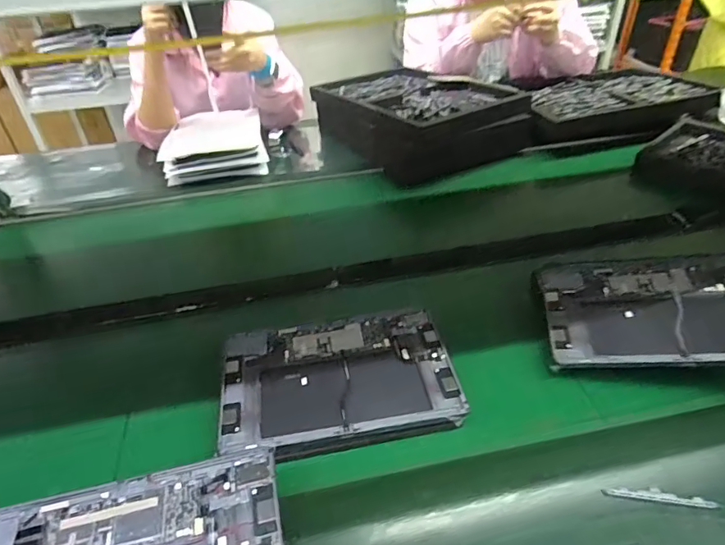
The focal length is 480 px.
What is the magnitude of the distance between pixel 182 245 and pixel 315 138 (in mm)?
426

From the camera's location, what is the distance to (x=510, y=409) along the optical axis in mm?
535

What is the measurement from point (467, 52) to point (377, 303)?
634mm

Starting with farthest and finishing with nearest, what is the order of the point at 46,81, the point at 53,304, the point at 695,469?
the point at 46,81 > the point at 53,304 > the point at 695,469

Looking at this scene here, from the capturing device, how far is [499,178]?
3.305 ft

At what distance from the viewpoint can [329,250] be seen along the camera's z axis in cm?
121.2

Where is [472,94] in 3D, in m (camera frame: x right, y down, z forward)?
(0.223, -0.361, 0.974)

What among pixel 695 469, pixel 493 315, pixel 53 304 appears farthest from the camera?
pixel 53 304

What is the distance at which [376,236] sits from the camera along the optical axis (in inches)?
45.56

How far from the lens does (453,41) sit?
1.058 metres

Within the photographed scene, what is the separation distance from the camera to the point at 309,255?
1.232 meters

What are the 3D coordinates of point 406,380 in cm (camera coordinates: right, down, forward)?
(4.8, 11.8, 52.5)

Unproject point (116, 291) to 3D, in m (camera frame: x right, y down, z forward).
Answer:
(-0.543, 0.043, 1.042)

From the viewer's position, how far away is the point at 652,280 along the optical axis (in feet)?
1.915

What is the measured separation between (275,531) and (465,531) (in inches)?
6.46

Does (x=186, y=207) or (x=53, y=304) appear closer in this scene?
(x=53, y=304)

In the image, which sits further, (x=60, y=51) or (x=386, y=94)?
(x=60, y=51)

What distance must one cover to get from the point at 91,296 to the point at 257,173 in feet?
1.453

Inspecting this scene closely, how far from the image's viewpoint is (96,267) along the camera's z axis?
3.276ft

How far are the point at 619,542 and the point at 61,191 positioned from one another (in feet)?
3.635

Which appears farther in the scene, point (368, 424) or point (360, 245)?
point (360, 245)

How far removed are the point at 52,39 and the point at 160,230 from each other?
159.2 cm

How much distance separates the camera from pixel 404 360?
549mm
